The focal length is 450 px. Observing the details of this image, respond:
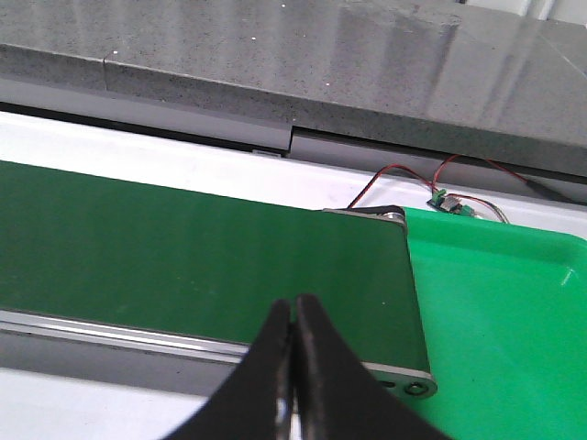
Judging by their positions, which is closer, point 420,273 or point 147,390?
point 147,390

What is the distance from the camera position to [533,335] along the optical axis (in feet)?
1.369

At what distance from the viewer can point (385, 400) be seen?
0.227 feet

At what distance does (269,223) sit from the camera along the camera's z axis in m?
0.388

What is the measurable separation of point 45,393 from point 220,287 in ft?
0.467

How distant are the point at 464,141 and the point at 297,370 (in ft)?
1.653

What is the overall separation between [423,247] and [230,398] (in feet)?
1.470

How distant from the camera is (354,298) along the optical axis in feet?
1.107

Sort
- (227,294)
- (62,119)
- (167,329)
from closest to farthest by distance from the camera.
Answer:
1. (167,329)
2. (227,294)
3. (62,119)

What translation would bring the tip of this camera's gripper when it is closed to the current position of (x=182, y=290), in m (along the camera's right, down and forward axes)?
(-0.080, 0.025, 0.205)

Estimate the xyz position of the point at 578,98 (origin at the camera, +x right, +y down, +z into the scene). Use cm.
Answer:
(41.0, -15.8, 64.9)

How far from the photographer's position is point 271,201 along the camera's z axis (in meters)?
0.519

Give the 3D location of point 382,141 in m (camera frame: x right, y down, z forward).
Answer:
(0.117, -0.087, 0.577)

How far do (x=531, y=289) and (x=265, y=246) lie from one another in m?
0.288

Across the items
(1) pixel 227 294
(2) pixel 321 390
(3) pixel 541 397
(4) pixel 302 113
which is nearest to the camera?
(2) pixel 321 390

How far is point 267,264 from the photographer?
352 millimetres

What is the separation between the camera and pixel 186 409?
32.8 cm

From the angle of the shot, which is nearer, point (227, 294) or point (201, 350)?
point (201, 350)

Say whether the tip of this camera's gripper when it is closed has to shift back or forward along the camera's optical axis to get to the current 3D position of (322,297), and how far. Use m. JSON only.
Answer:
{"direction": "forward", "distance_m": 0.217}

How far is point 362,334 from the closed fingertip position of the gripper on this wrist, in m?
0.210

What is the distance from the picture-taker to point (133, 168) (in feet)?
1.732

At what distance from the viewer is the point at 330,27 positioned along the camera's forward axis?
0.746m

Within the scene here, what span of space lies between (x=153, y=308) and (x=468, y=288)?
1.010ft

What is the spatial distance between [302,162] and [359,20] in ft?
1.170

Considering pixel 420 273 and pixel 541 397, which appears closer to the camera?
pixel 541 397

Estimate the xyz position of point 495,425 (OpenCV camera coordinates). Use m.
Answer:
(0.154, 0.163, 0.343)

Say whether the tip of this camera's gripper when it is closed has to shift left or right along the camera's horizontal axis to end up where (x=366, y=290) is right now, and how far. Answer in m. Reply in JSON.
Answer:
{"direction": "right", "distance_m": 0.055}
